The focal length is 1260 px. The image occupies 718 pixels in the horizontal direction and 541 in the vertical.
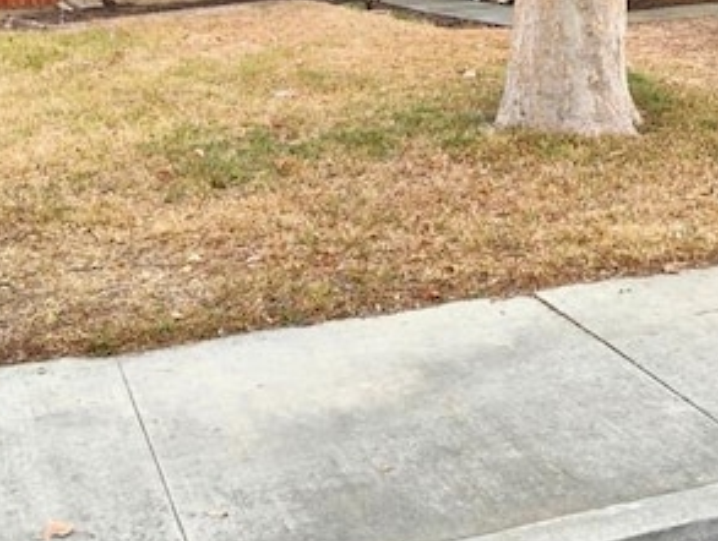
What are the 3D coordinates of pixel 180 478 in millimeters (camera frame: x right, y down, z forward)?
(-515, 598, 3776)

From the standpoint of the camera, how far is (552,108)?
295 inches

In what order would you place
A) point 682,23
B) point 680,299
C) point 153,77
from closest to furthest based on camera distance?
1. point 680,299
2. point 153,77
3. point 682,23

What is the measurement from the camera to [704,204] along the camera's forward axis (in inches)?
244

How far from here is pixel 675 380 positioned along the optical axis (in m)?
4.29

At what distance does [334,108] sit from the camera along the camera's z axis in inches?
344

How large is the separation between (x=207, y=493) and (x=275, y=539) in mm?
348

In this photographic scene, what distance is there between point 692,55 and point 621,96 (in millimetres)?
3537

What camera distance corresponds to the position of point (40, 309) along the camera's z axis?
5136 millimetres

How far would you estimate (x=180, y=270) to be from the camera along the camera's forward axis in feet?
18.2

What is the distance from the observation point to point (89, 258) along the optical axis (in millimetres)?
5749

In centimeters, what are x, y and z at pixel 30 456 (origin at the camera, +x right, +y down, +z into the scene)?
(-99, 55, 395)

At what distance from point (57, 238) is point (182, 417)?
214cm

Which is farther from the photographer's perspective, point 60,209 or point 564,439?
point 60,209

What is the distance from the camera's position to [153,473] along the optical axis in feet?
12.5

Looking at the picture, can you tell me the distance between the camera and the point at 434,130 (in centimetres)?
780

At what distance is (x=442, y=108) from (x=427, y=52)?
9.05 ft

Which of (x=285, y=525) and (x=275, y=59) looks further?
(x=275, y=59)

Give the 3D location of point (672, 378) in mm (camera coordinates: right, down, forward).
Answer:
(1074, 370, 4309)

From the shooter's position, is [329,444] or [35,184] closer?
[329,444]

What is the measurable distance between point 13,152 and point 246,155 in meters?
1.48

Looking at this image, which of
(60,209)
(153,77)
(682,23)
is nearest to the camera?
(60,209)

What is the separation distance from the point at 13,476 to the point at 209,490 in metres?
0.60
